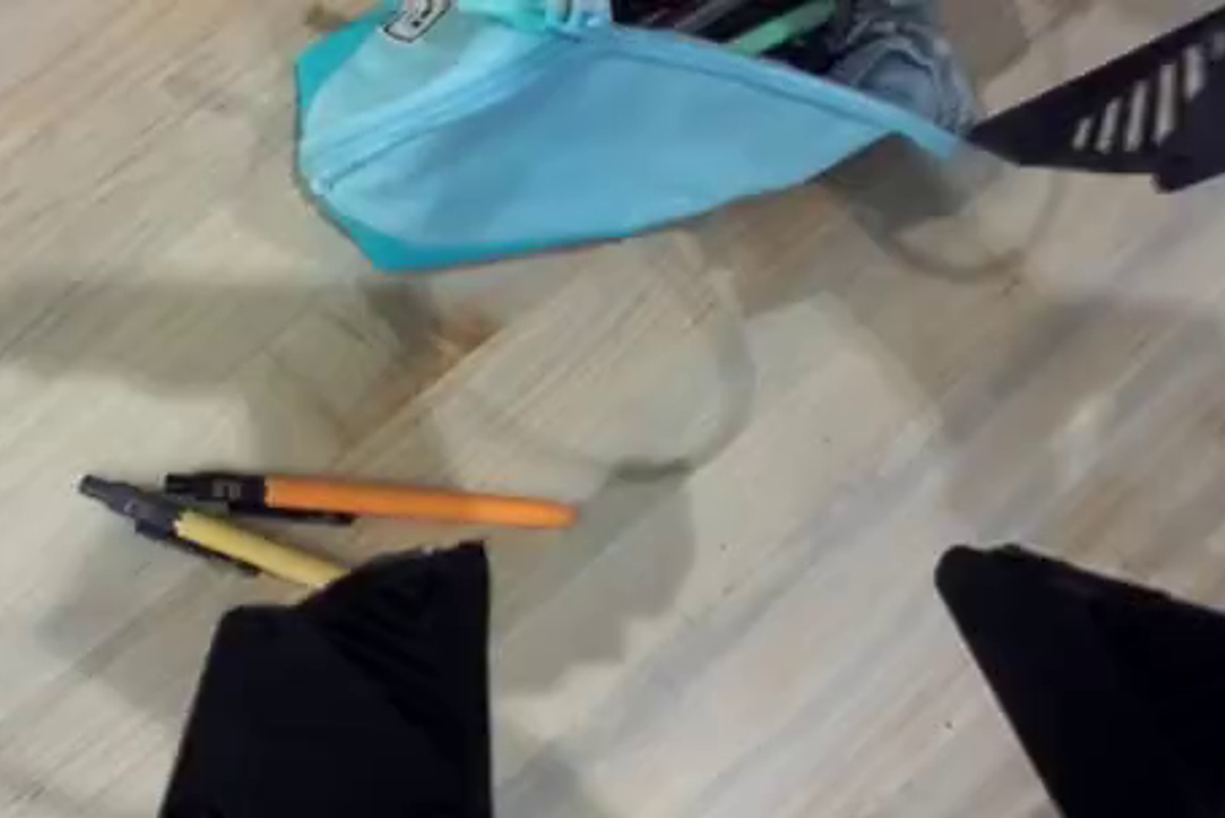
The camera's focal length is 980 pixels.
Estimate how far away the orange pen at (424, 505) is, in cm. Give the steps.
Real size ≈ 14.6 cm
Edges: (165, 488), (574, 516)
Apparent size = √((574 − 165)² + (516 − 488)²) = 410 px
Distance from the camera = focal length × real size ÷ apparent size = 980 × 14.6 ÷ 410 = 34.9 cm
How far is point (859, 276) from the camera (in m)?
0.40
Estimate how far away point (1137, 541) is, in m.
0.45
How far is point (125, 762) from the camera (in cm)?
33.8
